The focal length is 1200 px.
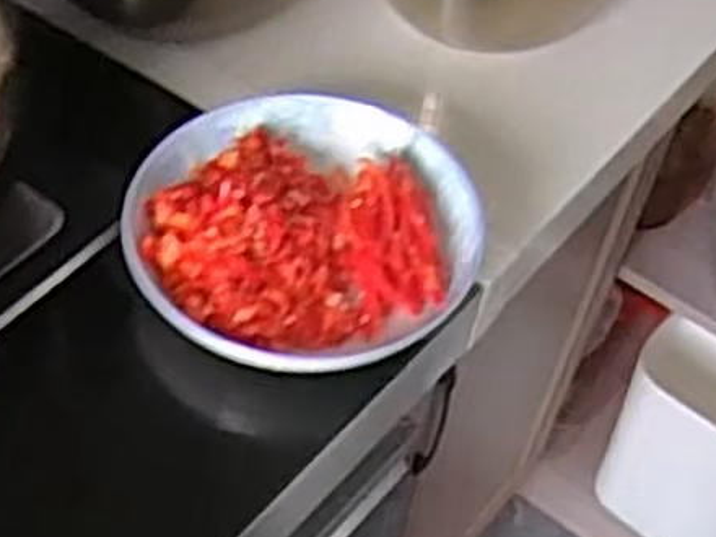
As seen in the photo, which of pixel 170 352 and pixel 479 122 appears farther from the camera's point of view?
pixel 479 122

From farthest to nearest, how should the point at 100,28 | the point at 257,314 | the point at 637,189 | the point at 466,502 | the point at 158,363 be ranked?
the point at 466,502 > the point at 637,189 > the point at 100,28 > the point at 158,363 > the point at 257,314

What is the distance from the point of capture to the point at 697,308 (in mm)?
1138

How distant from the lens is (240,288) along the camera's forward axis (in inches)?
22.65

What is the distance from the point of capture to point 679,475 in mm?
1250

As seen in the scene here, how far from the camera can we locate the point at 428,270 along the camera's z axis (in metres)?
0.597

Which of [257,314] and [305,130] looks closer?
[257,314]

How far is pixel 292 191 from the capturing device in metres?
0.613

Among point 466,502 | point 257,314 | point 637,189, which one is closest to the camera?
point 257,314

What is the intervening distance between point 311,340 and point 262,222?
6.5cm

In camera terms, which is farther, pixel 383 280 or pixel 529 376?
pixel 529 376

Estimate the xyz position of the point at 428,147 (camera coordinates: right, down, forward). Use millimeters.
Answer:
(38, -65, 651)

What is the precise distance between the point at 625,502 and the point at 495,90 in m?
0.666

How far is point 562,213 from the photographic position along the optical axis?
675 mm

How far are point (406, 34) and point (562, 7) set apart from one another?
0.355 feet

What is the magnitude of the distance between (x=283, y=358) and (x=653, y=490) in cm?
80.9

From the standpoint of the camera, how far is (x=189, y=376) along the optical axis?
0.635 m

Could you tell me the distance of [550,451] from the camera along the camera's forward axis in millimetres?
1417

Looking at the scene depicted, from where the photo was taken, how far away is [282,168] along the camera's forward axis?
24.67 inches

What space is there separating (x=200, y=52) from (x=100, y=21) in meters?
0.065

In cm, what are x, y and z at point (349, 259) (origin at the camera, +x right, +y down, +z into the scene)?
(-0.5, -0.4, 61.2)

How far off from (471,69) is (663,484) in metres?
0.631

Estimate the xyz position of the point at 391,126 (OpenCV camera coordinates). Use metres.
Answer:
(0.018, -0.078, 0.662)
